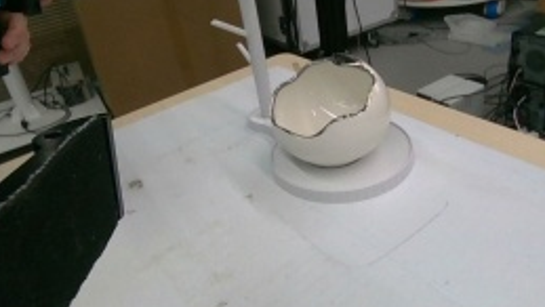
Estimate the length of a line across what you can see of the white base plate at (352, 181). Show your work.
Real span ≈ 15.4 cm
Edge pixels: (277, 180), (413, 156)
Span in pixels = √((413 − 277)² + (180 − 156)²) = 138 px
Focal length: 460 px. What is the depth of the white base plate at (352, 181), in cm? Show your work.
Distance = focal length × real span ÷ span in pixels = 460 × 15.4 ÷ 138 = 51.3 cm
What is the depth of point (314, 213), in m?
0.468
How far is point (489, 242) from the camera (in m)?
0.397
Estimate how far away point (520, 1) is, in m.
2.937
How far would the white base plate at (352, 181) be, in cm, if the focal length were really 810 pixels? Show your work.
Distance = focal length × real span ÷ span in pixels = 810 × 15.4 ÷ 138 = 90.4 cm
